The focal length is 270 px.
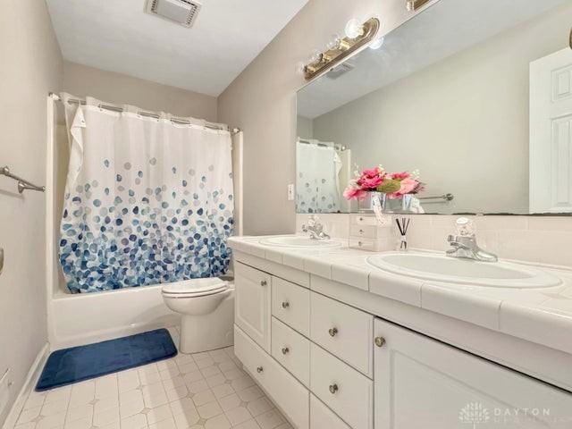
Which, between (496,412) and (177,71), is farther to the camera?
(177,71)

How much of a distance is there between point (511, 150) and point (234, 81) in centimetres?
247

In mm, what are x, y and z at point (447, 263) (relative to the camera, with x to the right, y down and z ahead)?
(561, 169, 945)

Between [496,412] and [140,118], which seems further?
[140,118]

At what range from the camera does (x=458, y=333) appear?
0.56m

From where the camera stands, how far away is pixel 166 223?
2291 millimetres

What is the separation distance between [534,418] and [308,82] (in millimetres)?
1766

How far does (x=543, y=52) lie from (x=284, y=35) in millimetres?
1602

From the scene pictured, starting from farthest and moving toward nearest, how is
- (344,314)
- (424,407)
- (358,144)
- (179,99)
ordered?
(179,99)
(358,144)
(344,314)
(424,407)

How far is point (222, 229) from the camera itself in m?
2.54

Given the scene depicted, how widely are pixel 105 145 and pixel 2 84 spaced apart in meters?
0.99

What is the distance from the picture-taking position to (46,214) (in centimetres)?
185

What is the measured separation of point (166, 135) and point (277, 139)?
984 millimetres

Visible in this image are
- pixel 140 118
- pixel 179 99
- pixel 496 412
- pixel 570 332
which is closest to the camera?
pixel 570 332

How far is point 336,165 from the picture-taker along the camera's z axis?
1.62m

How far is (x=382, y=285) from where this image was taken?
2.27 feet

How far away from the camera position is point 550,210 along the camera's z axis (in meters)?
0.83

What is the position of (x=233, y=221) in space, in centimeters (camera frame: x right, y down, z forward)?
(-51, 7, 266)

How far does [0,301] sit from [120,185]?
1.20 m

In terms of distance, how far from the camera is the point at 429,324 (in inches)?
24.3

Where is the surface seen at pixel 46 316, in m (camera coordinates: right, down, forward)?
(-1.61, 0.69, 1.82)

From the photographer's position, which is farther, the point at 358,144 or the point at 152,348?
the point at 152,348

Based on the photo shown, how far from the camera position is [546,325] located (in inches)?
17.0
